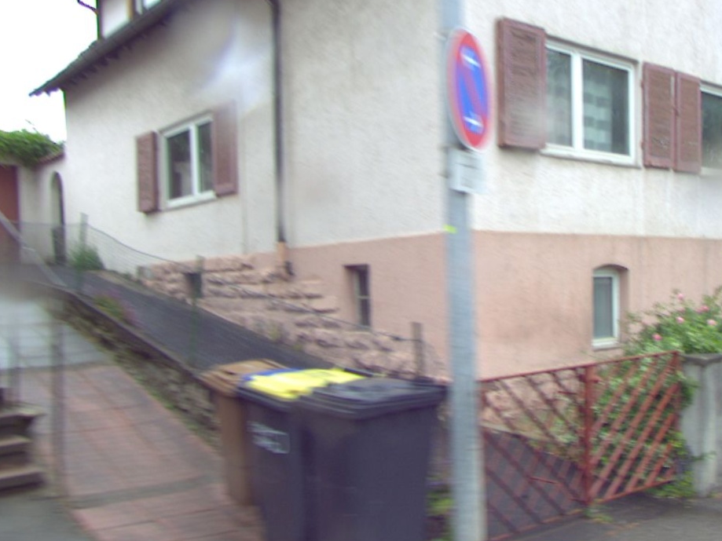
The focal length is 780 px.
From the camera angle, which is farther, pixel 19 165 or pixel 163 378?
pixel 19 165

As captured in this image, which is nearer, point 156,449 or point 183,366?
point 156,449

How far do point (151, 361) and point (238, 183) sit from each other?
3888mm

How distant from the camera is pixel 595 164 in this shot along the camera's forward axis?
9.17 metres

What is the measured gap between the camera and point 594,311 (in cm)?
904

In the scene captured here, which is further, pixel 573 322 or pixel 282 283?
pixel 282 283

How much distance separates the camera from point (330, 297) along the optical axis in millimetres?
9533

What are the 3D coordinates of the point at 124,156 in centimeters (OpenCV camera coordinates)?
(-424, -196, 1449)

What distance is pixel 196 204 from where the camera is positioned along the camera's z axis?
12274 millimetres

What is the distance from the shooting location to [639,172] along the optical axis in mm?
9723

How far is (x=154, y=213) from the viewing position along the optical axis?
13.5 m

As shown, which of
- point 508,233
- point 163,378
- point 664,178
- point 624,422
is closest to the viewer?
point 624,422

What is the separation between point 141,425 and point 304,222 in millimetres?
3983

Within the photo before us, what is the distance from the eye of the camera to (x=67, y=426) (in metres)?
6.43

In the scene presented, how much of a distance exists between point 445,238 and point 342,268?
5.75 ft

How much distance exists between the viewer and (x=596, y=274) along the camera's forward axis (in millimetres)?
9439

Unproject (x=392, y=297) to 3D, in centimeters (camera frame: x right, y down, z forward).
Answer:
(36, 29, 863)

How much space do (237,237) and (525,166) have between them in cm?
460

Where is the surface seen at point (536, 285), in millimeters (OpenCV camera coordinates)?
(1926, 158, 8448)

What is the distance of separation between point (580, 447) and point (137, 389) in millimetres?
4145

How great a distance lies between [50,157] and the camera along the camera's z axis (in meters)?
17.6

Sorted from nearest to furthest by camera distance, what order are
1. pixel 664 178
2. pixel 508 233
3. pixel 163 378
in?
1. pixel 163 378
2. pixel 508 233
3. pixel 664 178

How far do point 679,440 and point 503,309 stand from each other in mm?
2603
